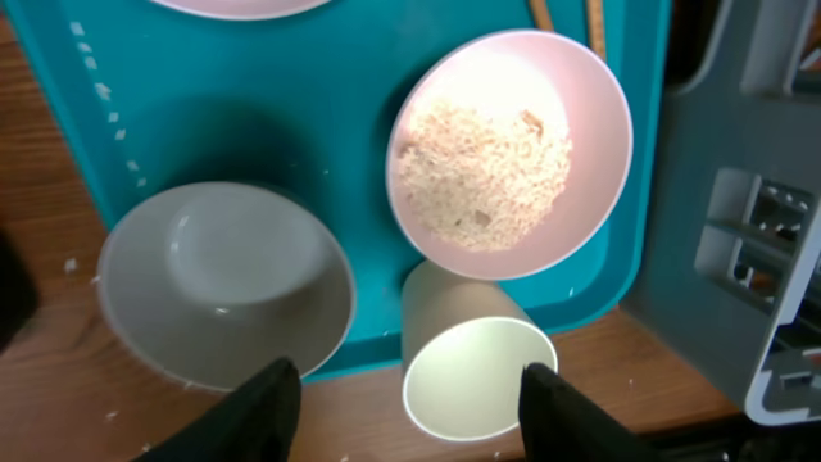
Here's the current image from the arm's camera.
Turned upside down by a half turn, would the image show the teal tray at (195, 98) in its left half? no
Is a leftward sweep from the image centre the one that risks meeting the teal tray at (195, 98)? yes
